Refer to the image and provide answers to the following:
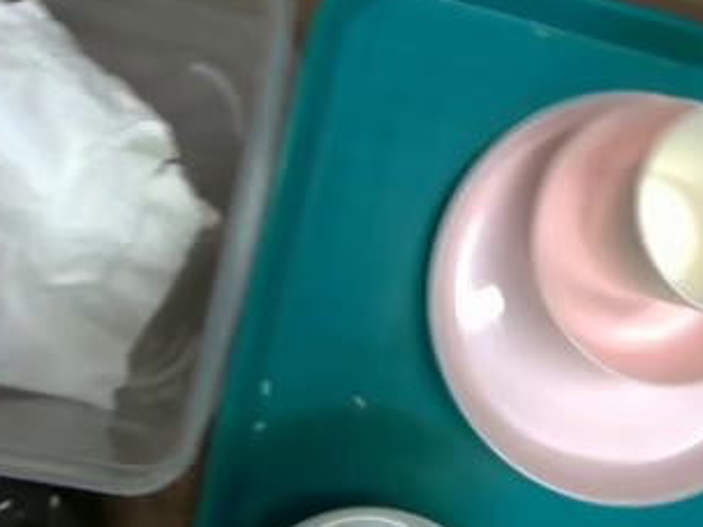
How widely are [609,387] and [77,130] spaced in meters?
0.257

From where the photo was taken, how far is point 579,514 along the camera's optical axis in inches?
13.54

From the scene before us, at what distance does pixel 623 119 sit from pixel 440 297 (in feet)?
0.355

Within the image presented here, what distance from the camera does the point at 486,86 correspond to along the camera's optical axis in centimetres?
35.2

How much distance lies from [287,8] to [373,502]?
0.709 ft

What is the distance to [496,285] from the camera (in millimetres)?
341

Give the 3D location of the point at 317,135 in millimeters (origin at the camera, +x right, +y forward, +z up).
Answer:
(-14, 347, 58)

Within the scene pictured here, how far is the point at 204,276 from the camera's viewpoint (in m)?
0.340

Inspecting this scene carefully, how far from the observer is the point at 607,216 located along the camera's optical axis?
0.312 metres

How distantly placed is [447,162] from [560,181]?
0.054 metres

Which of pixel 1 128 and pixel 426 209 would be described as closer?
pixel 1 128

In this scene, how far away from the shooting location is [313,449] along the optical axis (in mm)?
343

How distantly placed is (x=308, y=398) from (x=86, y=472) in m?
0.120

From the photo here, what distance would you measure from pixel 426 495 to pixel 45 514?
0.558ft

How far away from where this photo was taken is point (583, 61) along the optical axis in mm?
354

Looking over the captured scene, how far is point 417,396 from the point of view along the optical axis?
0.345 meters

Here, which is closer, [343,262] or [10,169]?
[10,169]

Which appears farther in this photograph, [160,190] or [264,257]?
[264,257]

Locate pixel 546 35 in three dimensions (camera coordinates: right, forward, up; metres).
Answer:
(0.093, 0.354, 0.108)

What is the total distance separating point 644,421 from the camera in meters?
0.342

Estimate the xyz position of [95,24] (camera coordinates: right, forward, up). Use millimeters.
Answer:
(-111, 345, 105)
